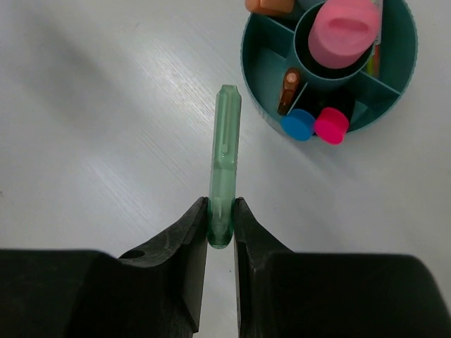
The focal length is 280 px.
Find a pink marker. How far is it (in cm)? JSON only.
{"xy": [347, 24], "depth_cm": 17.5}
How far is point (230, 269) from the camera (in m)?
0.354
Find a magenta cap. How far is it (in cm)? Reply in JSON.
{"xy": [332, 123], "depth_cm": 21.8}
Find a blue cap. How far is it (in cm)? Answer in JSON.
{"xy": [298, 123], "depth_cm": 21.5}
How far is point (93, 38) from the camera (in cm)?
35.5
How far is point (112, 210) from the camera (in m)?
0.367
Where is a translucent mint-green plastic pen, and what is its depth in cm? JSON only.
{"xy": [223, 179], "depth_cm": 13.3}
